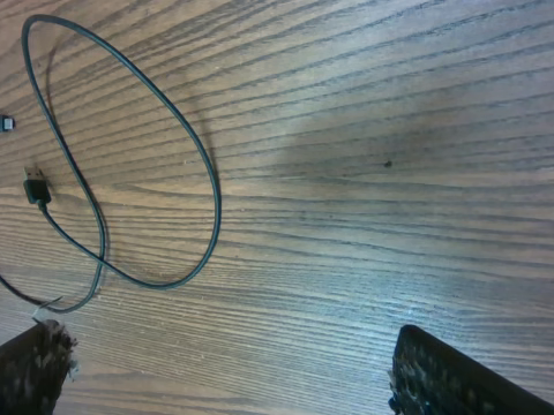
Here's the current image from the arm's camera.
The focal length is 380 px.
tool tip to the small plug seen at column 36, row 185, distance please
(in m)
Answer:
0.245
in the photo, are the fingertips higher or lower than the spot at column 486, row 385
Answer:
higher
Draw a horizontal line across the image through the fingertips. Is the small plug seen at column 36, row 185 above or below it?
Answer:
above
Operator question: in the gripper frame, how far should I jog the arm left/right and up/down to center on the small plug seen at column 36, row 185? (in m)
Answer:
left by 0.152 and down by 0.032
